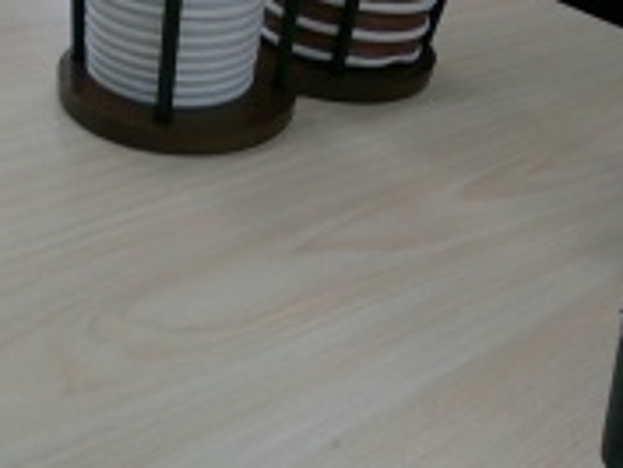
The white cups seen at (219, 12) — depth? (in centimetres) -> 30.2 centimetres
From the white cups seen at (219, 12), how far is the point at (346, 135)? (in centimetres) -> 8.2 centimetres
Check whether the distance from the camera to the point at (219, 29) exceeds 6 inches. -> yes
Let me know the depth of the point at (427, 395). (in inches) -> 9.0 inches
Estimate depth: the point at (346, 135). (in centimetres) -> 35.0 centimetres
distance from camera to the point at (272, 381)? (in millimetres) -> 219 millimetres
